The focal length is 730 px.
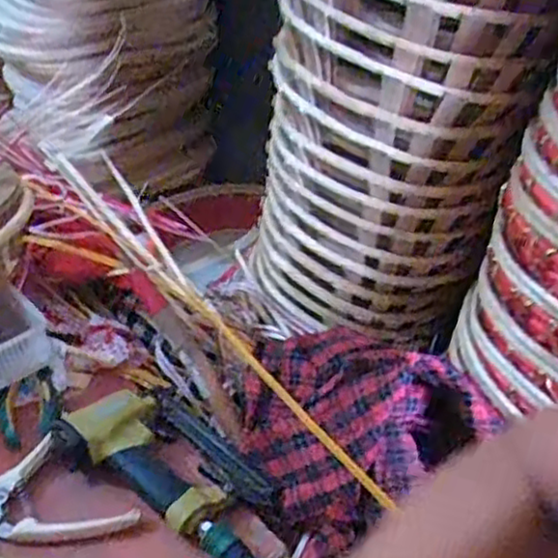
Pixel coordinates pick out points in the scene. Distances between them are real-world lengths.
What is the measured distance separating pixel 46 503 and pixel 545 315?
18.86 inches

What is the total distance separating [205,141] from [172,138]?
8.4 cm

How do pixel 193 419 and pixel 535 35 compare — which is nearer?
pixel 535 35

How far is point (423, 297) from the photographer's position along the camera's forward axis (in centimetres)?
85.3

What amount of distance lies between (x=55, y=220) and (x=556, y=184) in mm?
576

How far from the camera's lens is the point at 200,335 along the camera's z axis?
2.753 ft

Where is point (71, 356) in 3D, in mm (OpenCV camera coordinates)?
(-237, 89, 822)

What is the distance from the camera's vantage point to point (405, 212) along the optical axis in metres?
0.763

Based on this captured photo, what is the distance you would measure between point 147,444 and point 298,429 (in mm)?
151

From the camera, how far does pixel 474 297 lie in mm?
742

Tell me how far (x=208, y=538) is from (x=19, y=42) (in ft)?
3.052

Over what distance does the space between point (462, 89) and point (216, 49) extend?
799mm

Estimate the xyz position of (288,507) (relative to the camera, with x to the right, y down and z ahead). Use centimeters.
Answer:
(0.9, 21.5, 67.7)

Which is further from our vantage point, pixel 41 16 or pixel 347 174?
pixel 41 16

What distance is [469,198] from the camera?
0.752m

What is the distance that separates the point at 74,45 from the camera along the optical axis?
1196mm

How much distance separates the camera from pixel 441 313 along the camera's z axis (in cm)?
87.2

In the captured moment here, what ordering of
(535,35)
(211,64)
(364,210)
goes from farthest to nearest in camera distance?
1. (211,64)
2. (364,210)
3. (535,35)

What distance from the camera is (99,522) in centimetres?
65.0

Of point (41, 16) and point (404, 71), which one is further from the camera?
point (41, 16)

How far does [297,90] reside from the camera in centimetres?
75.7

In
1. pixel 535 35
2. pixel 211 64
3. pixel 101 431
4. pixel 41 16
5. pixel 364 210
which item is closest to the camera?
pixel 535 35

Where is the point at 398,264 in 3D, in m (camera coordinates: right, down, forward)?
(0.130, -0.015, 0.813)
